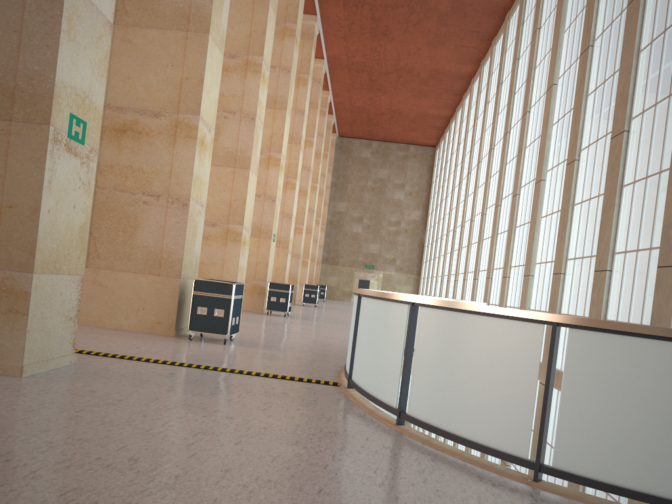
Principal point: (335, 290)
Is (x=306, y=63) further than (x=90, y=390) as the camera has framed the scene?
Yes

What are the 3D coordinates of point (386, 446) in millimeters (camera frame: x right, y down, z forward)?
(592, 1821, 6757)

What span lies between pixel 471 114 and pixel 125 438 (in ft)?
128

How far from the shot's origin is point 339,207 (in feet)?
203

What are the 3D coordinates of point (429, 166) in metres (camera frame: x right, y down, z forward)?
(9.88, -13.08, 61.38)

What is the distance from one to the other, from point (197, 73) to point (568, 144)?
472 inches

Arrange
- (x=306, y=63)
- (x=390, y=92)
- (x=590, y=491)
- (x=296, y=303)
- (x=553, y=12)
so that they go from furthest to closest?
(x=390, y=92), (x=296, y=303), (x=306, y=63), (x=553, y=12), (x=590, y=491)

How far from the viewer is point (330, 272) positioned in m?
61.9

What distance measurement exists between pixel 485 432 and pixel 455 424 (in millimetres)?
456

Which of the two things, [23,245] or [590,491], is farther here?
[590,491]

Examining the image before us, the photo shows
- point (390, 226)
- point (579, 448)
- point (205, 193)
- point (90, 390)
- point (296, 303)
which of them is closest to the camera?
point (579, 448)

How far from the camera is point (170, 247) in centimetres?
1466

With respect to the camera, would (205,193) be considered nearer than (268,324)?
Yes

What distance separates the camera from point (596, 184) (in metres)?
16.2

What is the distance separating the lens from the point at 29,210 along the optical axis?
26.5 feet

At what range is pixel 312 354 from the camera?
1446 cm

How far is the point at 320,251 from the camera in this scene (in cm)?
6075

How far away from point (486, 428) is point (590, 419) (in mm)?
1169

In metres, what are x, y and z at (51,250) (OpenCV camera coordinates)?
(-4.14, -0.58, 8.46)

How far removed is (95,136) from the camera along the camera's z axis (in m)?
9.36

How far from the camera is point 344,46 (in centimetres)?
3809

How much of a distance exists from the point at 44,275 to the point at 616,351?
7477 millimetres

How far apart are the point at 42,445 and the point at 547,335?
16.1 meters
